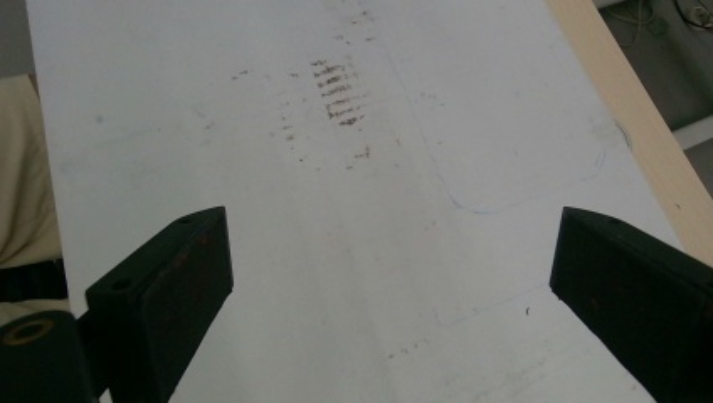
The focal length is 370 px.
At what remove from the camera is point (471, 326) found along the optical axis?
0.292 meters

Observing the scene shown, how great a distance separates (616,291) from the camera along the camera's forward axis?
7.7 cm

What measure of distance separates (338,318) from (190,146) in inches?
7.25

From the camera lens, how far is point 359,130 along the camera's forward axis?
0.328m

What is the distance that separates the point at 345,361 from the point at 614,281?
0.750ft

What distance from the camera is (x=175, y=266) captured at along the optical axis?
71 millimetres

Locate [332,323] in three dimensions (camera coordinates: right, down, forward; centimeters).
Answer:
(-1.8, 9.3, 27.8)

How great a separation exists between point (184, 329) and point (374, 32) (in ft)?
1.154

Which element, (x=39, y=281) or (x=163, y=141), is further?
(x=39, y=281)

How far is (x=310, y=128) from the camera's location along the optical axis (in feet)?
1.054

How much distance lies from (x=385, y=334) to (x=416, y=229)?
0.291ft

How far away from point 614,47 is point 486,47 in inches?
6.81

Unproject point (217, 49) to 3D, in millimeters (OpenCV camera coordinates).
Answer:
(-126, -138, 332)

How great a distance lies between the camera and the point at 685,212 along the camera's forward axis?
1.239 ft

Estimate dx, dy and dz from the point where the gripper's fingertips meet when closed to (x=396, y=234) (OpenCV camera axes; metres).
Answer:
(0.024, 0.021, 0.193)

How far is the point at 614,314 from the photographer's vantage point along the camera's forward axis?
0.078 m

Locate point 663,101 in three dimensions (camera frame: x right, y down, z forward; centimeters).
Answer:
(110.1, -35.6, 130.0)

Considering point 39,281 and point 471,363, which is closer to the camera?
point 471,363

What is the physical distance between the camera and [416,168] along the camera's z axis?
32.5 centimetres

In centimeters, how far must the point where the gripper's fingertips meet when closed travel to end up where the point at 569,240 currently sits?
5.0

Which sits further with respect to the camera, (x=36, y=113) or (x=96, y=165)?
(x=36, y=113)

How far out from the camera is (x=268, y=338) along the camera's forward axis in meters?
0.269

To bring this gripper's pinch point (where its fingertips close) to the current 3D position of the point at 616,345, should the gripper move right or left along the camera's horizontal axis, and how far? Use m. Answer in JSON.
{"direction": "right", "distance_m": 0.047}

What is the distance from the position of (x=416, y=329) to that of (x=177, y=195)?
21.6cm

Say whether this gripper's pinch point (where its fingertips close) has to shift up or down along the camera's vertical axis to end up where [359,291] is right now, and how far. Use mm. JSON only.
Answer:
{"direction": "down", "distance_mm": 65}
